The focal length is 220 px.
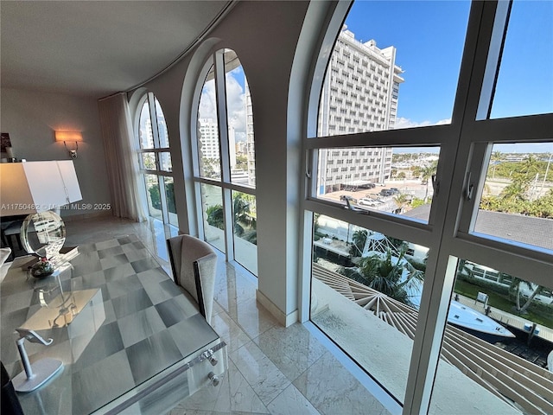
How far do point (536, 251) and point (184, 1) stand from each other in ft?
8.69

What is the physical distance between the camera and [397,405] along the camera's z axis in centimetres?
137

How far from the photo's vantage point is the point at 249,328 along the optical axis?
196 cm

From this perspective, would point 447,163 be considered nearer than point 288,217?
Yes

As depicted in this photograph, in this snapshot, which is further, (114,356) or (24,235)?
(24,235)

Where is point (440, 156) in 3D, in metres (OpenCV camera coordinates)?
(0.74, -0.23, 0.99)

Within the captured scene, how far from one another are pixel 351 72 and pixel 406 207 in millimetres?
931

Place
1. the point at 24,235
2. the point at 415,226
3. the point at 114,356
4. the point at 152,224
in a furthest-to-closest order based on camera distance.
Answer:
1. the point at 152,224
2. the point at 24,235
3. the point at 415,226
4. the point at 114,356

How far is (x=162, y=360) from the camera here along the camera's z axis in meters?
0.83

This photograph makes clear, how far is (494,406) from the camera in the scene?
3.69 ft

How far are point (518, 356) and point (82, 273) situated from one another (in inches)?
93.3

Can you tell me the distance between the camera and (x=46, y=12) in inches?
75.2

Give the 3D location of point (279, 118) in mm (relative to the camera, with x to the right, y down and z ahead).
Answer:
(23, -664, 1645)

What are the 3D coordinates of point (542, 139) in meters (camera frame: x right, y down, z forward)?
(0.89, -0.23, 0.74)

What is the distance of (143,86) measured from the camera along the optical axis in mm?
3893

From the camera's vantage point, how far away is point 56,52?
2.67m

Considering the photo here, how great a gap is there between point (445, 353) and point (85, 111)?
723 cm

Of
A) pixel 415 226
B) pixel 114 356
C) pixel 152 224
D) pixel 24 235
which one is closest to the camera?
pixel 114 356

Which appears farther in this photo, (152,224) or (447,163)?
(152,224)

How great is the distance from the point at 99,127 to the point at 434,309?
275 inches

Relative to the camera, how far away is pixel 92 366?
0.80 meters

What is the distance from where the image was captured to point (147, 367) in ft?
2.64

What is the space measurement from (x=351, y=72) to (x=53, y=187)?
1.97 m
